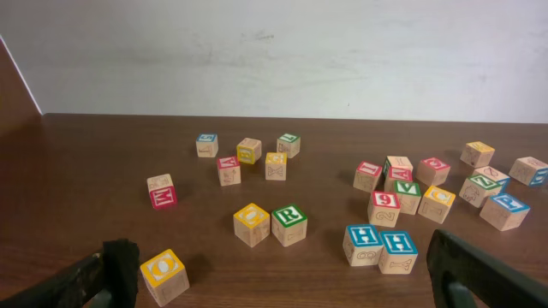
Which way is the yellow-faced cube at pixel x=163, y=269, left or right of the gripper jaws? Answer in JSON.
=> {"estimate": "left"}
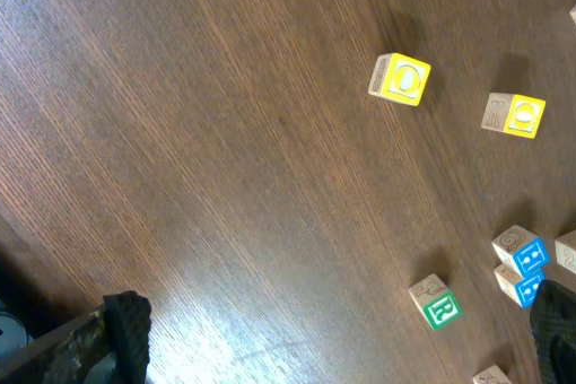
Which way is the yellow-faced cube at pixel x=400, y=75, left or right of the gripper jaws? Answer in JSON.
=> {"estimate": "right"}
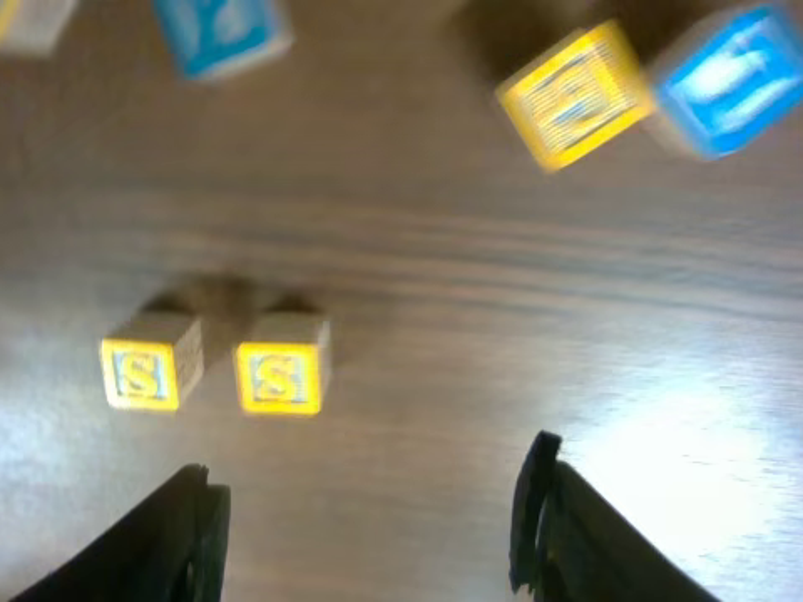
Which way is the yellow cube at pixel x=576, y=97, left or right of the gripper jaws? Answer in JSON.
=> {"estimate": "right"}
